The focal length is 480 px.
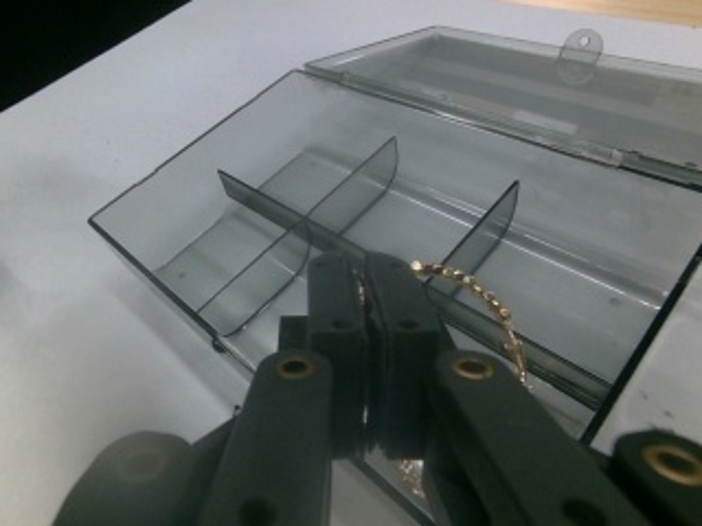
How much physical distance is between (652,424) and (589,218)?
72 millimetres

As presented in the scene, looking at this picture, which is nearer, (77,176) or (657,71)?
(657,71)

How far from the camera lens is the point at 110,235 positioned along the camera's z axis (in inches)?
7.55

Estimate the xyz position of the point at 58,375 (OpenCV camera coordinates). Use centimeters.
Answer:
(-12.4, 4.8, 19.2)

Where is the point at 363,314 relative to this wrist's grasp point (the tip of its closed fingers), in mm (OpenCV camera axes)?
(2, 2, -32)

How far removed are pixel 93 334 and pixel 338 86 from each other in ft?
0.52

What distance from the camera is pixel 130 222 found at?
197 mm

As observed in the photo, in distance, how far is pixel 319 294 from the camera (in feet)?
0.28

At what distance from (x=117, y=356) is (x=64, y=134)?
21.4 cm

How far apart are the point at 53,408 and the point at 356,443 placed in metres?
0.16

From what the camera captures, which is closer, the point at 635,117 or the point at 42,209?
the point at 635,117

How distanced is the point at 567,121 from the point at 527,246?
0.08 metres

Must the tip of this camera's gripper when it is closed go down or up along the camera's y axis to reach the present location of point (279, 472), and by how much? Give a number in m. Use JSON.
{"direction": "down", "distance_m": 0.016}

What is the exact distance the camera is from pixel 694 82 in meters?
0.24

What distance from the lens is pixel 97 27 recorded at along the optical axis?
59.5 centimetres

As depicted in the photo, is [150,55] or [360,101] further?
[150,55]

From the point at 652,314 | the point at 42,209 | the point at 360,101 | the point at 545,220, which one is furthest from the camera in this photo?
the point at 42,209

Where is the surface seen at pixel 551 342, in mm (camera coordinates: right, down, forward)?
(68, 27, 167)

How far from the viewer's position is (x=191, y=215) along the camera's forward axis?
0.22 m

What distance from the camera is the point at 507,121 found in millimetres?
179

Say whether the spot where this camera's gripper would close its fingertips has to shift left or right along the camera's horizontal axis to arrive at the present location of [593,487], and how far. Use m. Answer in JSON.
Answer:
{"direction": "right", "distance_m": 0.025}

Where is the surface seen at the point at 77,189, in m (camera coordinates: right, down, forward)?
(-0.167, -0.045, 0.278)

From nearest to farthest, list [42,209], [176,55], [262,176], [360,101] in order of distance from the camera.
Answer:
[360,101] < [262,176] < [42,209] < [176,55]

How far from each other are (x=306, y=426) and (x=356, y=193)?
0.524 ft

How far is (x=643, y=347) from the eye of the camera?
0.12 meters

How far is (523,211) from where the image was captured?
0.20 metres

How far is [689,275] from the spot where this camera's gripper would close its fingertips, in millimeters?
87
